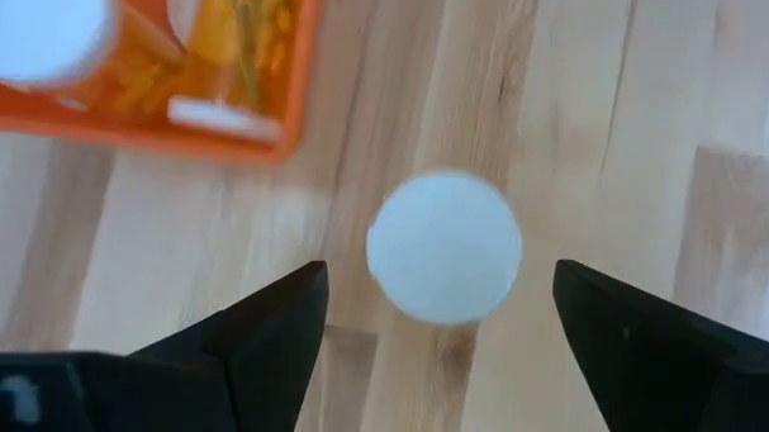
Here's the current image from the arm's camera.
**Question:** Which way, left or right, should the bottle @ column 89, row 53 be dragged across the image to reach the white cap @ column 444, row 237?
**Answer:** right

**Question:** Which horizontal direction does the white cap @ column 444, row 237 take toward the orange basket @ column 32, row 115 in this image, right or left?
**Answer:** left

**Question:** Is the bottle down or up from the white cap @ column 444, row 237, going by the image?
**Answer:** up

**Question:** In the image, should the white cap @ column 444, row 237 move up or down to reach the orange basket @ column 32, row 115?
**Answer:** up

**Question:** Does forward motion of 5.6cm put the gripper's fingertips on the near side of the point level with the bottle? (yes/no)
**Answer:** no

